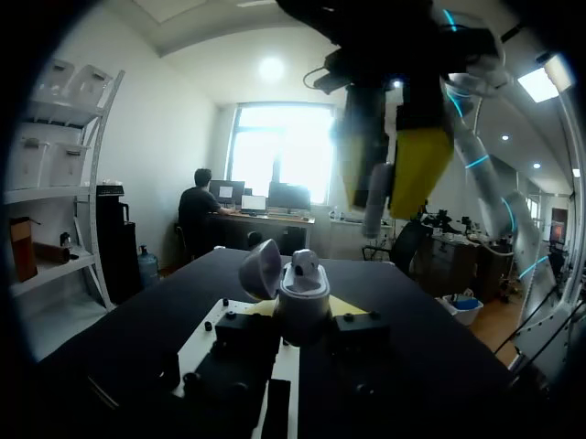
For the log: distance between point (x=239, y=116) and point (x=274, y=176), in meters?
1.181 m.
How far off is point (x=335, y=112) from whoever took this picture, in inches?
97.6 in.
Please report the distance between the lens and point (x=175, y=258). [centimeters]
205.8 cm.
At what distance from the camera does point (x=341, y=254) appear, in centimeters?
254.6 cm.
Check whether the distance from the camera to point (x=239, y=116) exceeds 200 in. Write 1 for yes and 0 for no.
0
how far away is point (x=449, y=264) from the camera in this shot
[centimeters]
125.7 cm.
